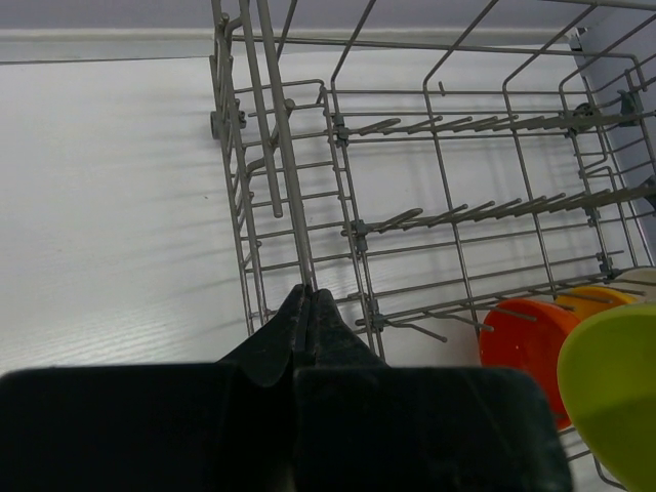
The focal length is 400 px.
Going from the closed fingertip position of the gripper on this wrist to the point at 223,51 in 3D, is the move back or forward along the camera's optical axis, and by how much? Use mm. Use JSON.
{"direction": "forward", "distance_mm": 99}

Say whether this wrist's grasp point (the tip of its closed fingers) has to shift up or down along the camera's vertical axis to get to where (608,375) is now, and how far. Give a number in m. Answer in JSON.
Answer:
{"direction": "down", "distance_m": 0.047}

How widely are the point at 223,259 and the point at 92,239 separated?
0.113 metres

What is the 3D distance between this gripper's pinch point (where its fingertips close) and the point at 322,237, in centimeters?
24.5

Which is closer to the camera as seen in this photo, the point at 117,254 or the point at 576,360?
the point at 576,360

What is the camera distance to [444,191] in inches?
17.56

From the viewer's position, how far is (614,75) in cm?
50.6

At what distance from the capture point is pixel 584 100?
1.694ft

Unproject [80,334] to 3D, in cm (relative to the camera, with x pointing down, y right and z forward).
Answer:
(6.9, -20.8, 33.0)

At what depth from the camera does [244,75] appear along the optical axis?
15.46 inches

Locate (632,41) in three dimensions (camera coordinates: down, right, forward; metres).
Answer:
(-0.294, 0.423, 0.557)

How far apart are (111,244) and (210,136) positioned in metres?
0.138

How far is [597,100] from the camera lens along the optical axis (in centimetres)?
51.6

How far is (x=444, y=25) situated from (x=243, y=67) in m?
0.273

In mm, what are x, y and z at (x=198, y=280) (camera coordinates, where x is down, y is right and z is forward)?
(26, -121, 365)

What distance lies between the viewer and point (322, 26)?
0.449 metres

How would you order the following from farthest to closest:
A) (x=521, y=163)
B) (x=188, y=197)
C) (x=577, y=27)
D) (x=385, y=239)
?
(x=577, y=27), (x=521, y=163), (x=385, y=239), (x=188, y=197)

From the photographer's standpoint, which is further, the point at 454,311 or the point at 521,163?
the point at 521,163

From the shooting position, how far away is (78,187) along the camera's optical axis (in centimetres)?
35.2

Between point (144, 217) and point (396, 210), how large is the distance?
247mm

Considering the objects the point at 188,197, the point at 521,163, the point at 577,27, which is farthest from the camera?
the point at 577,27

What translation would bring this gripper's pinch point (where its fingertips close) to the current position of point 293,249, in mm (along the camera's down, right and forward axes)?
(-18, -29, 230)

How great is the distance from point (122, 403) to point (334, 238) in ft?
1.196

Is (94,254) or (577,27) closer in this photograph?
(94,254)

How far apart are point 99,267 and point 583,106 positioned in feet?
1.914

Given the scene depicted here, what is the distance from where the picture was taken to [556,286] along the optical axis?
452mm

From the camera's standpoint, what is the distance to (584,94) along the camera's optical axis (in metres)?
0.521
